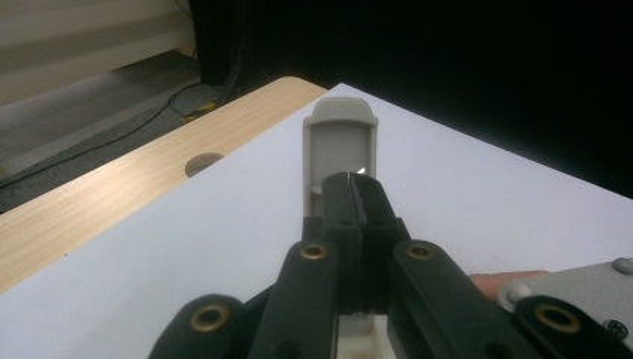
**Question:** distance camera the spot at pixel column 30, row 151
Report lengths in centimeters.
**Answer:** ~125.0 centimeters

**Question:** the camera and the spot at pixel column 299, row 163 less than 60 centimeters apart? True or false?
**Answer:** True

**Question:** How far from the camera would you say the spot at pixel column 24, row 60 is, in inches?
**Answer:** ~41.4 inches

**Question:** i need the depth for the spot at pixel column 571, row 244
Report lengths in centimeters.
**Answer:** ~30.8 centimeters

